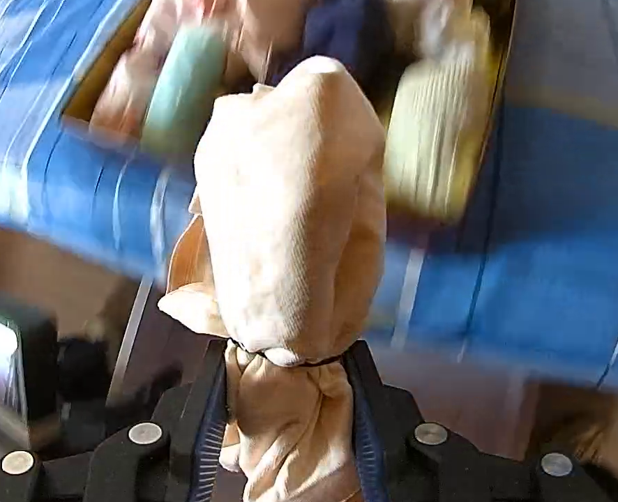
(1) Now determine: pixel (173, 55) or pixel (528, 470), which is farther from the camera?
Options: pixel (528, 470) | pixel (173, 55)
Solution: pixel (173, 55)
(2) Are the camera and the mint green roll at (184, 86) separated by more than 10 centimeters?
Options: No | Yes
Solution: Yes
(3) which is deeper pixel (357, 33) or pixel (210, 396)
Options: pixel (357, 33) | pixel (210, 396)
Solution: pixel (357, 33)
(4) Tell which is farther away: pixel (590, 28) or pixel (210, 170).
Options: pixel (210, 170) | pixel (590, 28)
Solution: pixel (590, 28)
